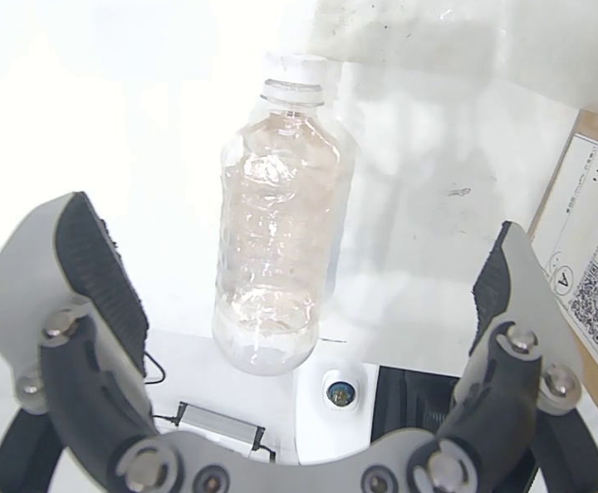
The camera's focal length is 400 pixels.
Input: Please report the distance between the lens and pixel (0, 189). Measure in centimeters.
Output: 27.6 centimeters
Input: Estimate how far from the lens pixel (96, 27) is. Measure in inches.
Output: 8.3 inches
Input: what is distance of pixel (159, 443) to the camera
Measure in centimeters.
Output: 6.5 centimeters
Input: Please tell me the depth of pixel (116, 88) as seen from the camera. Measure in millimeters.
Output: 228 millimeters
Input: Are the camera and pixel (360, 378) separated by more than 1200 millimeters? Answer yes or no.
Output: no
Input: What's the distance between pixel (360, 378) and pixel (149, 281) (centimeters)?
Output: 48.4 centimeters
